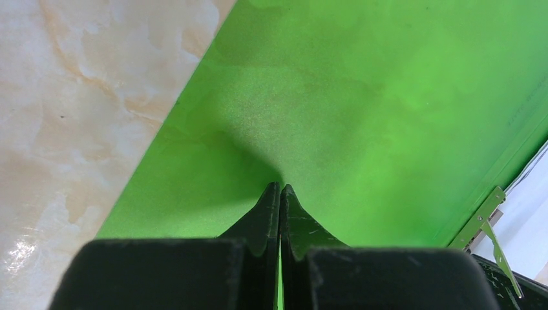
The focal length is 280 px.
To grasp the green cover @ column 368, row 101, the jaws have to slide right.
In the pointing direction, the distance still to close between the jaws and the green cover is 4.0 cm.
